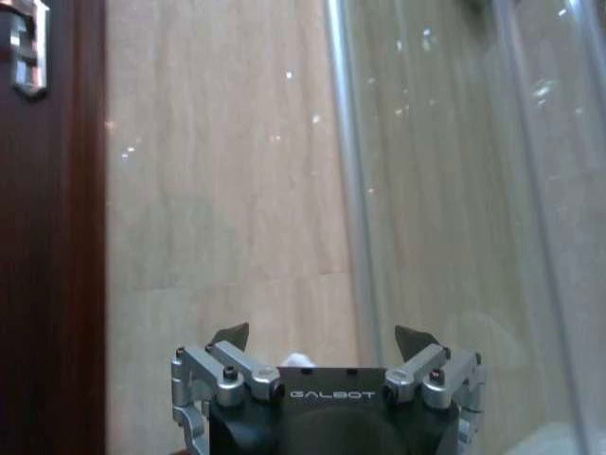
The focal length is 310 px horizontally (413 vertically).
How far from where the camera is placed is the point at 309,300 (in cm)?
69.3

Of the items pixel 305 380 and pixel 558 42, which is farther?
pixel 558 42

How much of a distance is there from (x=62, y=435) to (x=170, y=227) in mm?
285

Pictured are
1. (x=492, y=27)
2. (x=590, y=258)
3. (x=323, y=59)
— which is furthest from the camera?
(x=492, y=27)

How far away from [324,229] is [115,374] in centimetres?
46.7

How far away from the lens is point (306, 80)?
2.684ft

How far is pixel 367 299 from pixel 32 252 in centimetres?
65.2

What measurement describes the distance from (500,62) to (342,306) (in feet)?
3.50

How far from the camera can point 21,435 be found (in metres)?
0.47

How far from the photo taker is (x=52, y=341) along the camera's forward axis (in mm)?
496

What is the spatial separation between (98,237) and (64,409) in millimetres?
201

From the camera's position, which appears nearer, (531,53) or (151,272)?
(151,272)

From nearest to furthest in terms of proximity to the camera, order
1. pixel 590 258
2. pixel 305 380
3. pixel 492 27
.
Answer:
pixel 305 380 < pixel 590 258 < pixel 492 27

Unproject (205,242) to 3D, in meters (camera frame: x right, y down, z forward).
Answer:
(-0.198, 0.014, 0.605)

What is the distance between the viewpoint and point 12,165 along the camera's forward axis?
54.4 centimetres

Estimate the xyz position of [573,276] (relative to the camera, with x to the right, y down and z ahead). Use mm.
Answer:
(870, 107, 1004)

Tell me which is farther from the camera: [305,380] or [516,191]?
[516,191]

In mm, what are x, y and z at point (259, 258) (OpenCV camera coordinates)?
(-100, 41, 656)

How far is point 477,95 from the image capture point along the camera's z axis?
3.921ft

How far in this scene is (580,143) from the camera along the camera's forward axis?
1.01 meters

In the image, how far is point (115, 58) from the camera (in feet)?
1.91

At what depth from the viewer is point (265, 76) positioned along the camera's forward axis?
75.6cm

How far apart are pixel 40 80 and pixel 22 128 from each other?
0.248ft
